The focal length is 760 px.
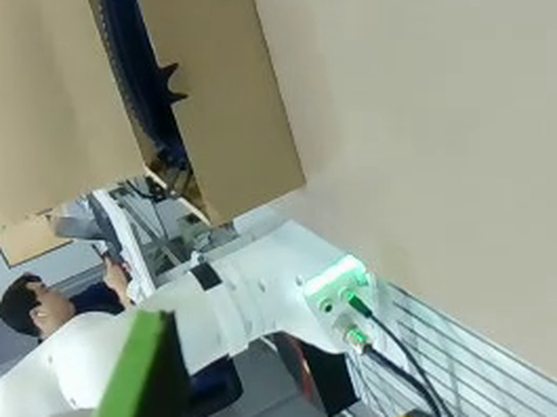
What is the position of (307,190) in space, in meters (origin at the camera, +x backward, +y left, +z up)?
(-0.615, -0.024, 0.014)

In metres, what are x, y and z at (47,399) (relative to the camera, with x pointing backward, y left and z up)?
(-0.840, 0.270, -0.224)

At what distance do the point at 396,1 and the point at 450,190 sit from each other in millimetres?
111

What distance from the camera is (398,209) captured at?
0.485 metres

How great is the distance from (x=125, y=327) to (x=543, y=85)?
61.4 cm

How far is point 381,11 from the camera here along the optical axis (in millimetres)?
401

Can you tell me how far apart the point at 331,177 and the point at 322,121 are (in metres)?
0.049

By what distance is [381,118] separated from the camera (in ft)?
1.485

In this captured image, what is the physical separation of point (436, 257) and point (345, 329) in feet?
1.528

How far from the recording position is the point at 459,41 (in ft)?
1.153

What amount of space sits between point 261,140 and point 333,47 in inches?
5.68

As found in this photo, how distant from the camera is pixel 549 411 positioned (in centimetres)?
69.2

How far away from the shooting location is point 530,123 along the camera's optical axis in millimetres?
331

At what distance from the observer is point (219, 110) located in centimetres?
57.5

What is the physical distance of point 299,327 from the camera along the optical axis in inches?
36.37

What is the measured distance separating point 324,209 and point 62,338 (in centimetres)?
40.7

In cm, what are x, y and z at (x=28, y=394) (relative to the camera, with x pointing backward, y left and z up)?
(-83.8, 29.2, -22.1)

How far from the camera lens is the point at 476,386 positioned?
0.811 metres
